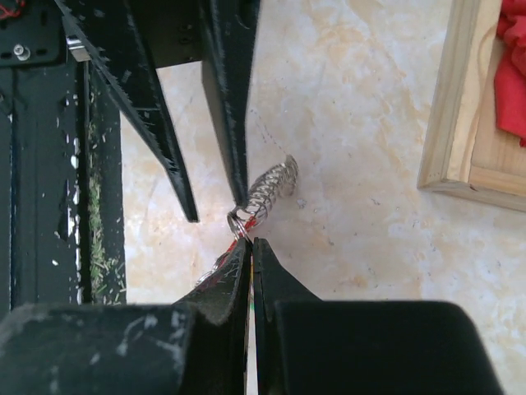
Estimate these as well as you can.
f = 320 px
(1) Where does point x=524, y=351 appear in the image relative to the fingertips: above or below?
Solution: Below
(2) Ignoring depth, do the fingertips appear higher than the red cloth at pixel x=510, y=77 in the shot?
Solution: No
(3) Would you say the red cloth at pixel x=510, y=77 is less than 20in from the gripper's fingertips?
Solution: Yes
